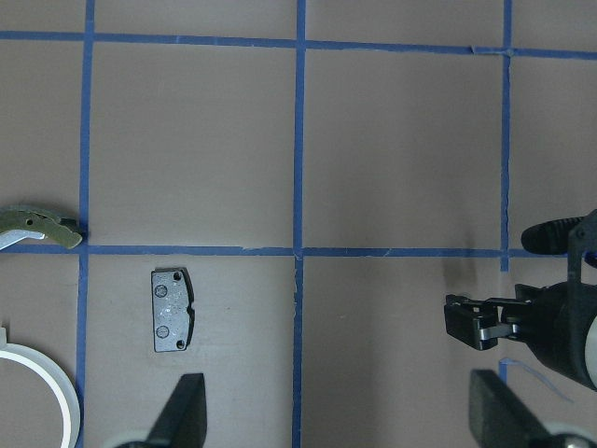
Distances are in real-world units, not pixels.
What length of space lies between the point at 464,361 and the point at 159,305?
0.353 m

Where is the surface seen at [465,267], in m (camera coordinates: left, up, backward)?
(-0.191, -0.048, -0.504)

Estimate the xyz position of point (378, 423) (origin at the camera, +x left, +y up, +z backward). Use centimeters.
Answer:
(-8.8, -22.6, -49.5)

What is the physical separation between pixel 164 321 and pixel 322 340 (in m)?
0.177

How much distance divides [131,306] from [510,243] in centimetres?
44.1

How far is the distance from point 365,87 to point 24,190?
0.401 m

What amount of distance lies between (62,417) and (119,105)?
35.3cm

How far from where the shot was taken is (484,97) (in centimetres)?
50.9

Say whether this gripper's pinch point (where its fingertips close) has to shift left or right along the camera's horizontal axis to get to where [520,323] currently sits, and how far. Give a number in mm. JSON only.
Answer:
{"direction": "right", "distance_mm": 163}

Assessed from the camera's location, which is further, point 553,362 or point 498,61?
point 498,61

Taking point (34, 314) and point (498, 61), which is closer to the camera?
point (34, 314)

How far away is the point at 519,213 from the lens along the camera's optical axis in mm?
508

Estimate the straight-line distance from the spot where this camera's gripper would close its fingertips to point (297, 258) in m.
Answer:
0.335

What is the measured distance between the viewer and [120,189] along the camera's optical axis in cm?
48.5

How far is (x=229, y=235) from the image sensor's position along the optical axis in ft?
1.608

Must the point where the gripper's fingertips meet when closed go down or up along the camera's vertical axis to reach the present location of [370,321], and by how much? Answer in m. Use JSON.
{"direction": "down", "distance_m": 0.052}

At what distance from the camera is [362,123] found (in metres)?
0.501

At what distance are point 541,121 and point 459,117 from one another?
0.327 feet

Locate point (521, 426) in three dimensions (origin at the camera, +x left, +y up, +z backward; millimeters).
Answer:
(-57, -52, -111)

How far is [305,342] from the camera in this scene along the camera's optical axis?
492mm

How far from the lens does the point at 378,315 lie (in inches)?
19.57

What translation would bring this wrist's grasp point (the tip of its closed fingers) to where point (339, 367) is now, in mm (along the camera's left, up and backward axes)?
(-31, -104, -333)

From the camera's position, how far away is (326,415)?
1.614 feet

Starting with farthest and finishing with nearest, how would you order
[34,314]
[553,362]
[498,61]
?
1. [498,61]
2. [34,314]
3. [553,362]

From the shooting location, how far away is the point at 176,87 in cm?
49.0

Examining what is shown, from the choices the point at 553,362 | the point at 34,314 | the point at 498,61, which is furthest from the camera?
the point at 498,61
